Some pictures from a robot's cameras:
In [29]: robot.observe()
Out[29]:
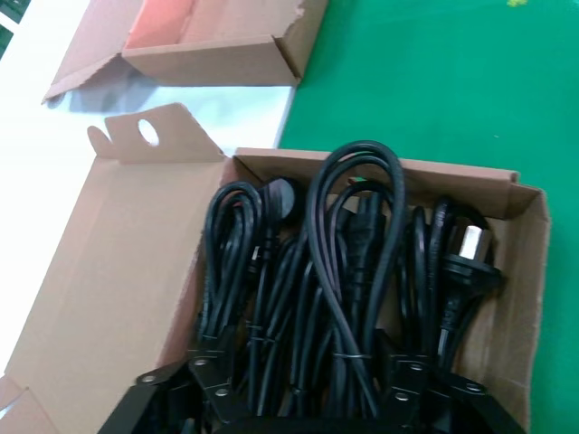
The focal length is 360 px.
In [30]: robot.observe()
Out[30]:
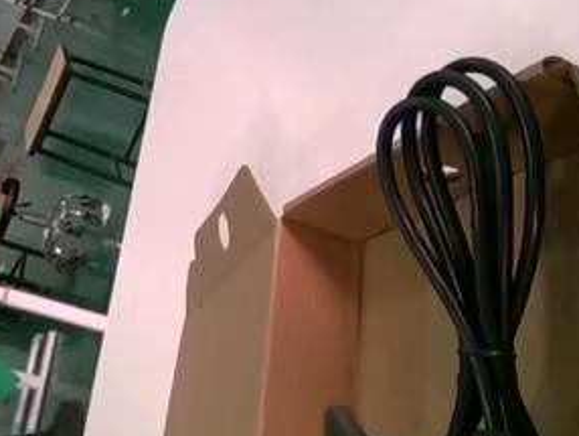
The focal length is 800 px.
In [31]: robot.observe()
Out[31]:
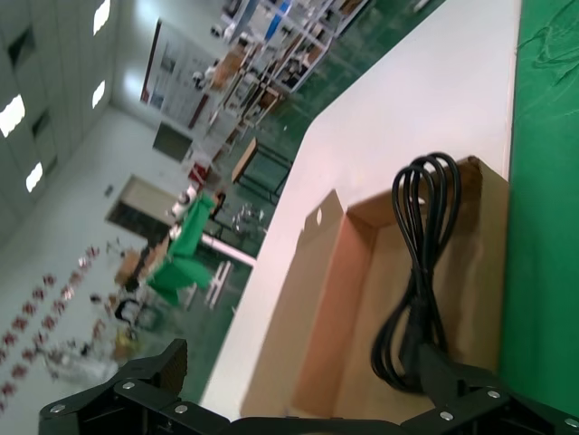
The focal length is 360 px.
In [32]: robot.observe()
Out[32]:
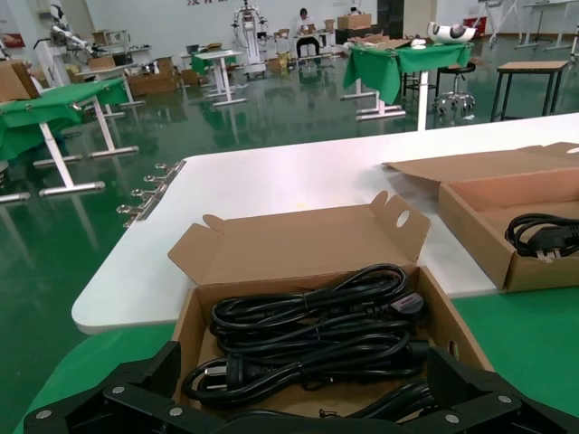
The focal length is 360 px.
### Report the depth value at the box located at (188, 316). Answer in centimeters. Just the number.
34.9

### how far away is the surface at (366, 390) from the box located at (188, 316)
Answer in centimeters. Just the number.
17.9

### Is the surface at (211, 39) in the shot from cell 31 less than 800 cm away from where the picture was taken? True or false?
true

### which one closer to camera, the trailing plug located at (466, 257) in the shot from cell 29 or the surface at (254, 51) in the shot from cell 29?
trailing plug located at (466, 257) in the shot from cell 29

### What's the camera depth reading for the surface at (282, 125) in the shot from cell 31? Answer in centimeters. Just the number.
512.8

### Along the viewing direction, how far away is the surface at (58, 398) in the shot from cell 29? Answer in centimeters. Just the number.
29.1

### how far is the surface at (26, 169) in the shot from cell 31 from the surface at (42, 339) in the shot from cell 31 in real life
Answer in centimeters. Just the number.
282.4

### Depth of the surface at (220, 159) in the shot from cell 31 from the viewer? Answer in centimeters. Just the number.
652.7

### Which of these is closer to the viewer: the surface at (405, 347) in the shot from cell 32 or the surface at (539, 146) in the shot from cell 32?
surface at (405, 347) in the shot from cell 32

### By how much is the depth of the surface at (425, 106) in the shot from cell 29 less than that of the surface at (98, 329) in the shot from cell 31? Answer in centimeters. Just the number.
583.7

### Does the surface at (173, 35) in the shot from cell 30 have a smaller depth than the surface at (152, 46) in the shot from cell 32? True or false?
true

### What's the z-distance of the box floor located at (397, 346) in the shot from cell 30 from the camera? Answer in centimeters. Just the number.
40.1

